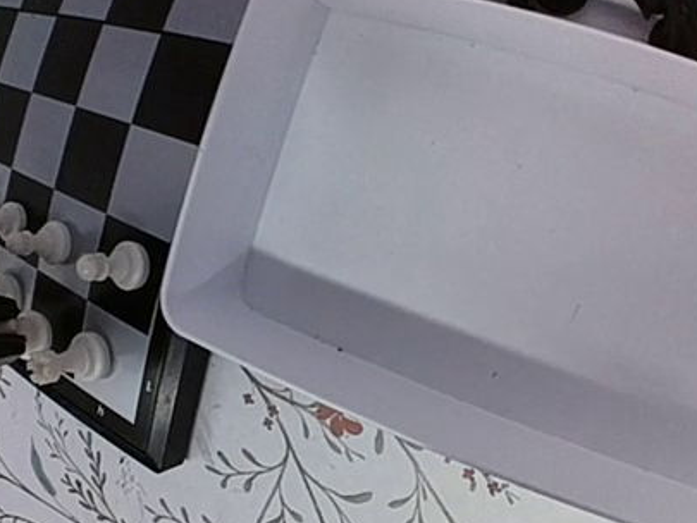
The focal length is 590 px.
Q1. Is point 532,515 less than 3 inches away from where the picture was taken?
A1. nope

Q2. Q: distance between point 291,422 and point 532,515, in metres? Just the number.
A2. 0.080

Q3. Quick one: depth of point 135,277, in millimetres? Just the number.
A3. 180

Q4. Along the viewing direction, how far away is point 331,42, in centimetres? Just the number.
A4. 17.3

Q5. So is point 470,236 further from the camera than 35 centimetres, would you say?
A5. nope

